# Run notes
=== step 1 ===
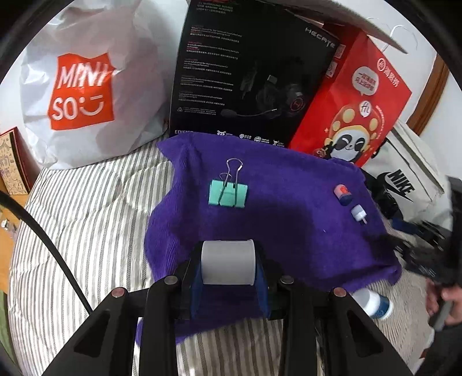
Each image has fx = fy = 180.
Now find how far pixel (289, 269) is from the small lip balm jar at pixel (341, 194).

around 17.5 cm

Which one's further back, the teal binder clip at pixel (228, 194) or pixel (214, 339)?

the teal binder clip at pixel (228, 194)

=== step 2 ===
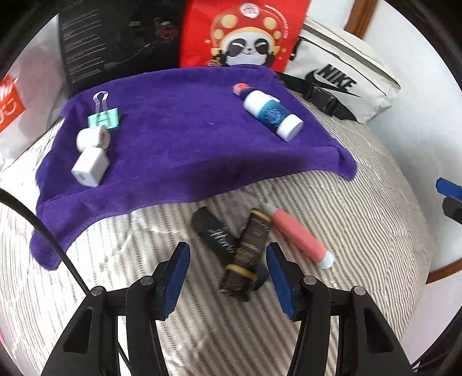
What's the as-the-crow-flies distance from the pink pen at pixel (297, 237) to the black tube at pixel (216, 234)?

around 7.4 cm

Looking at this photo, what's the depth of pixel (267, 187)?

around 18.1 cm

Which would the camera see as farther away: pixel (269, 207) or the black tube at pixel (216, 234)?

pixel (269, 207)

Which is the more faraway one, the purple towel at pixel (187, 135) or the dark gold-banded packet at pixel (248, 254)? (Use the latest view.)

the purple towel

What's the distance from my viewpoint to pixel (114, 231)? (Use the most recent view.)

around 13.2 cm

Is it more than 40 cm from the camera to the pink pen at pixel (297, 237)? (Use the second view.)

nope

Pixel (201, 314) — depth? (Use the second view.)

around 11.6 cm

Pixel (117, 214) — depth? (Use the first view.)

around 17.0 cm

